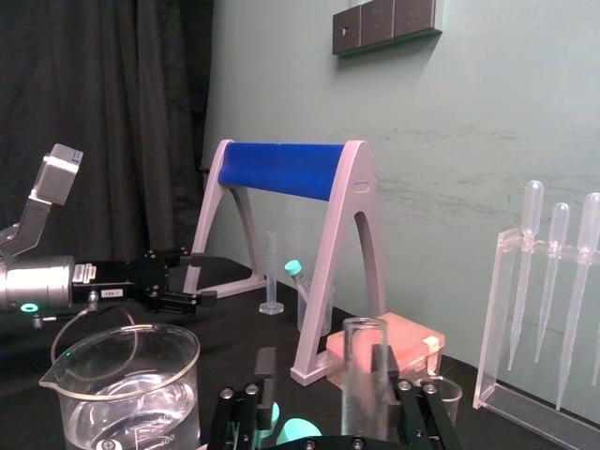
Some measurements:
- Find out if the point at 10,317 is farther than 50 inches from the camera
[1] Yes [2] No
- 2
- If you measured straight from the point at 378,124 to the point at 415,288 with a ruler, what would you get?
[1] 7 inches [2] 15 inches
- 2
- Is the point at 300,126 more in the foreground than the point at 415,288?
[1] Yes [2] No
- 2
